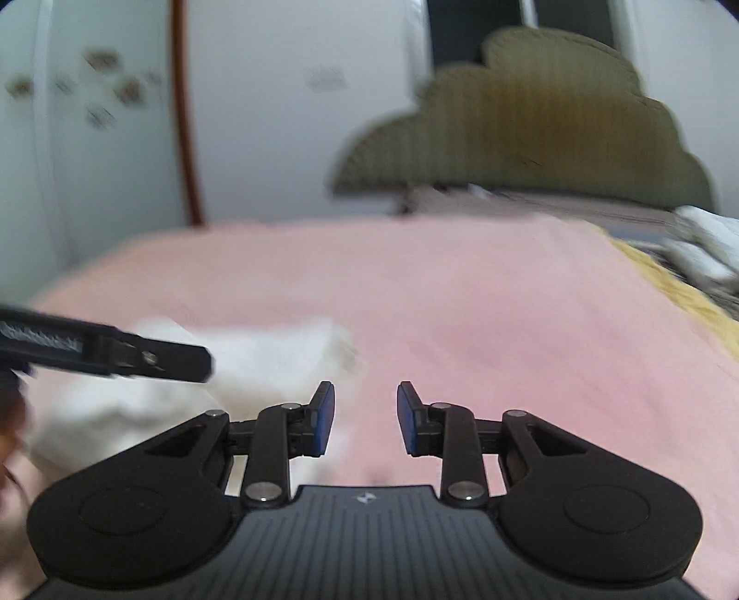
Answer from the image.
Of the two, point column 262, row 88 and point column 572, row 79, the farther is point column 262, row 88.
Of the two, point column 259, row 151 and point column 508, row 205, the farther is point column 259, row 151.
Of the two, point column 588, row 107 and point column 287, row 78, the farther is point column 287, row 78.
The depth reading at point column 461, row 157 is 1.31 m.
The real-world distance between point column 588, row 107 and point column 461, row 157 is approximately 0.66 m.
